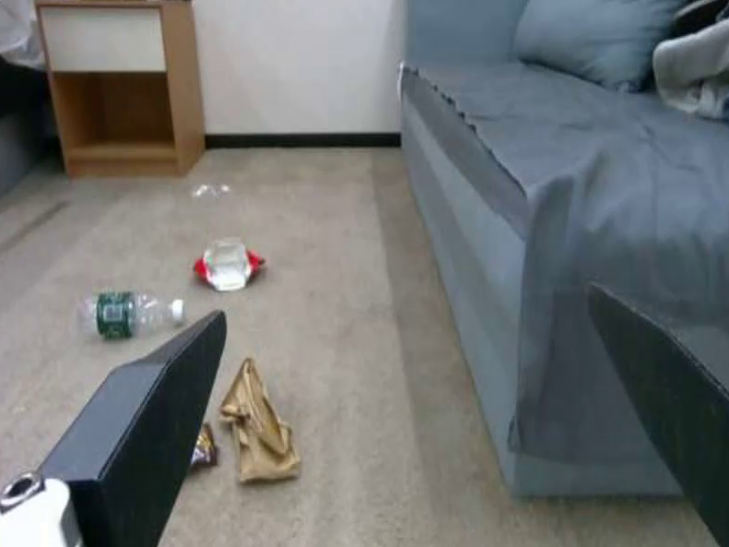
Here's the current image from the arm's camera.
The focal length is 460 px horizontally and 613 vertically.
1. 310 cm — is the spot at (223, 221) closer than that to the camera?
Yes
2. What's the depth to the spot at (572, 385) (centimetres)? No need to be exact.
46
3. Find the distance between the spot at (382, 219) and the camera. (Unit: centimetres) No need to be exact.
133
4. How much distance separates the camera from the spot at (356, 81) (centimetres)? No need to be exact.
185
